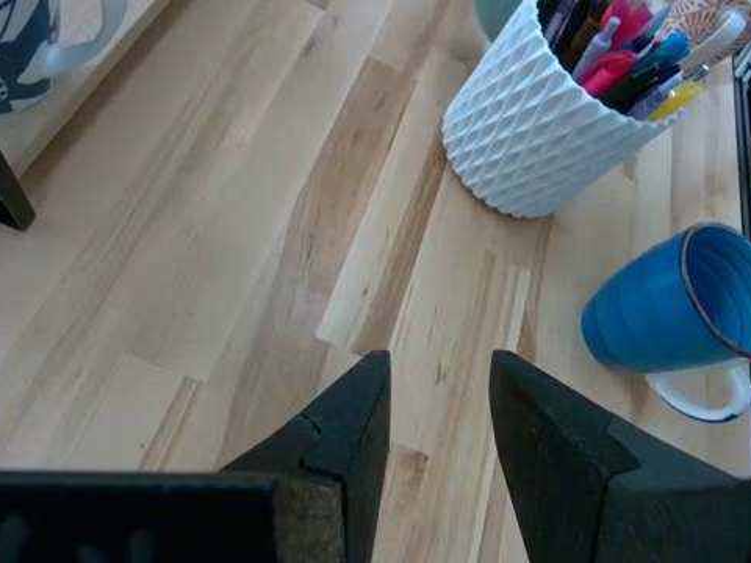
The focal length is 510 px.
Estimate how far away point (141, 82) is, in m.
0.313
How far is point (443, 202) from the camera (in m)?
0.372
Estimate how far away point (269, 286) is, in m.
0.299
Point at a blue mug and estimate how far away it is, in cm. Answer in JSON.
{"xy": [687, 311], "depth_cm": 28.5}
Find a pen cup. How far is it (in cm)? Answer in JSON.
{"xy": [534, 139], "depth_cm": 31.5}
